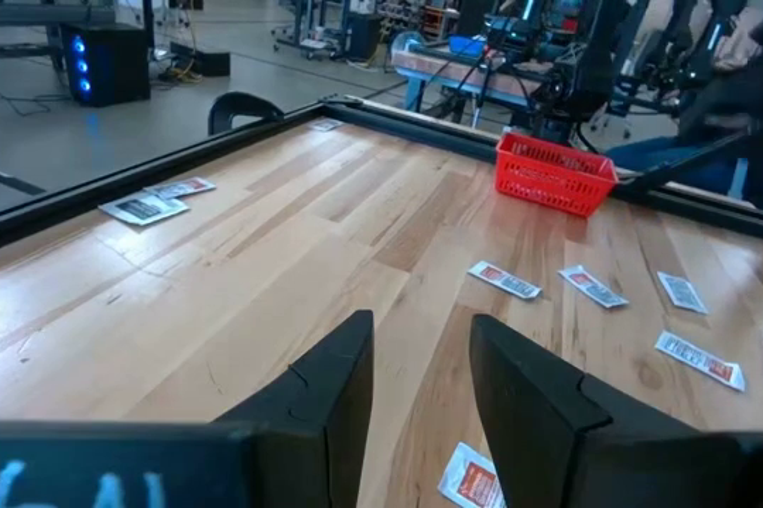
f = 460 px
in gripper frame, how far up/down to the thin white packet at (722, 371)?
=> 15.2 centimetres down
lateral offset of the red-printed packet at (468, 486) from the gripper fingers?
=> 3.1 centimetres to the right
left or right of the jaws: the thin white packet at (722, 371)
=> Right
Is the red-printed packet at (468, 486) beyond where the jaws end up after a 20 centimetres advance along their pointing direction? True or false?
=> False
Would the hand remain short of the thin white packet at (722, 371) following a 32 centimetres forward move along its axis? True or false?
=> False
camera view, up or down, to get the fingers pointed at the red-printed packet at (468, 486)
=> Down
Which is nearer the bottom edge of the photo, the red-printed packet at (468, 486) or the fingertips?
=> The red-printed packet at (468, 486)
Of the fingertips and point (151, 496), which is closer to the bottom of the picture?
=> Point (151, 496)
